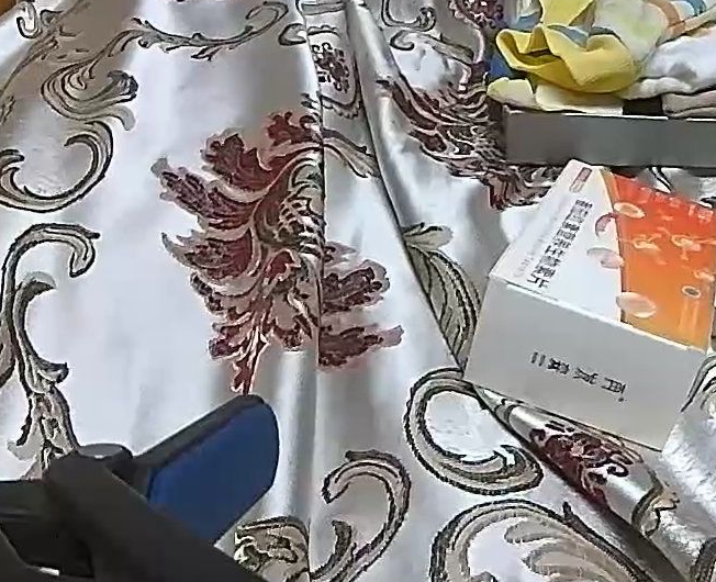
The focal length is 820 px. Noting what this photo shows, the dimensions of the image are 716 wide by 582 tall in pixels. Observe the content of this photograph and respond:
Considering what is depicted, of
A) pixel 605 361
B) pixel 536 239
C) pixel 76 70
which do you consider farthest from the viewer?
pixel 76 70

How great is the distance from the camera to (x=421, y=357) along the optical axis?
296 millimetres

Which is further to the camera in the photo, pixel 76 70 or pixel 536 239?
pixel 76 70

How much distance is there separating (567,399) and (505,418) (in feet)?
0.07

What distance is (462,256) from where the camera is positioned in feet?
1.12

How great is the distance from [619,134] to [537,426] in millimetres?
229

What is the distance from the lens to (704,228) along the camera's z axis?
12.49 inches

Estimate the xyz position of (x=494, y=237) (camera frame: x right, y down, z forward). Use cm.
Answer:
(6.1, -2.4, 36.4)

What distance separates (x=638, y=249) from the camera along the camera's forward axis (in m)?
0.29

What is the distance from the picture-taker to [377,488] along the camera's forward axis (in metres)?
0.24

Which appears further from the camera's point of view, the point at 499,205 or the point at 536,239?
the point at 499,205

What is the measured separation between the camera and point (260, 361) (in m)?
0.28

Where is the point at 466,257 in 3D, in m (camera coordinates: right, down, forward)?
(0.045, -0.014, 0.340)

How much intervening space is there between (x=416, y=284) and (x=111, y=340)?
0.13 m

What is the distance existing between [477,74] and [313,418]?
360mm

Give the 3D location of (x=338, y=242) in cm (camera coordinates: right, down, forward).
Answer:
(-0.9, -2.1, 36.5)

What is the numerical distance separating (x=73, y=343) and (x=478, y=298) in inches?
6.09

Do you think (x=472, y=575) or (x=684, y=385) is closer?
(x=472, y=575)

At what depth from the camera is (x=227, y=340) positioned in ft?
0.92

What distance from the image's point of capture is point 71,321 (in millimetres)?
262

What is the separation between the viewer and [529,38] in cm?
46.0

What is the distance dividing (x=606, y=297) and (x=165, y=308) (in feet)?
0.49

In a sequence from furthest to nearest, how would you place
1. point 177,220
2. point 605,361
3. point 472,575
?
1. point 177,220
2. point 605,361
3. point 472,575
